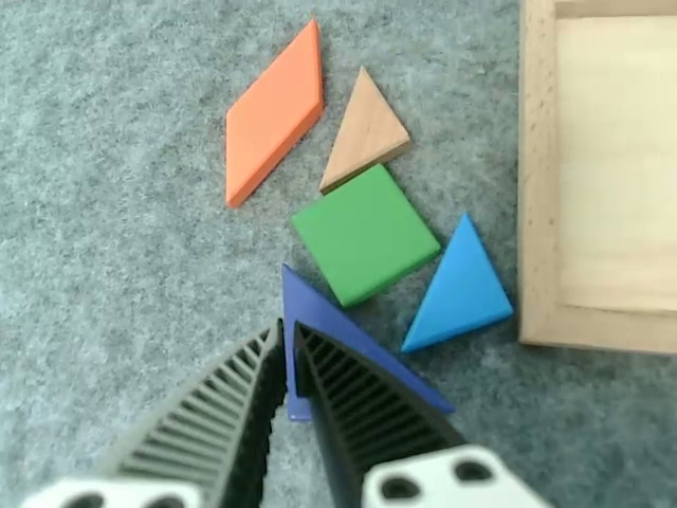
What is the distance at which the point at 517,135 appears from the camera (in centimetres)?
16.3

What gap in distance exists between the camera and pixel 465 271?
138 mm

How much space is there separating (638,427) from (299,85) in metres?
0.150

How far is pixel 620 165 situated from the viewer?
143mm

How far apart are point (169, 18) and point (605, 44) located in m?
0.160

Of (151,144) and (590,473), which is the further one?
(151,144)

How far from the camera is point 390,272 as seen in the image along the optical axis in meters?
0.146

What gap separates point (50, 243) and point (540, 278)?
16.6 centimetres

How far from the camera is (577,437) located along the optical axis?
0.451 ft

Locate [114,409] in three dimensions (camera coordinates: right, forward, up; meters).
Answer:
(-0.068, 0.156, -0.052)

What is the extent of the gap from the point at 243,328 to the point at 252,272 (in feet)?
0.062

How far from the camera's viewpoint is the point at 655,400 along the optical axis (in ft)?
0.450

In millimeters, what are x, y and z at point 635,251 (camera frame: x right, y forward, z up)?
(89, 139, -1)

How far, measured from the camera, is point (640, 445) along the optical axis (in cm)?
13.5

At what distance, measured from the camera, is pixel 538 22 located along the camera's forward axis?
15.1 centimetres

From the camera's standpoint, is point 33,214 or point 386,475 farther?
point 33,214

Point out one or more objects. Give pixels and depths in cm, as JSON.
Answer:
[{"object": "tan triangle", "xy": [363, 131], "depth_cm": 16.2}, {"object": "orange parallelogram", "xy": [273, 111], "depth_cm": 17.2}, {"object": "dark blue triangle", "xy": [339, 327], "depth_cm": 13.7}, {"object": "light blue triangle", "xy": [458, 292], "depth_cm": 13.7}, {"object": "green square", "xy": [363, 233], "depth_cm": 14.9}]
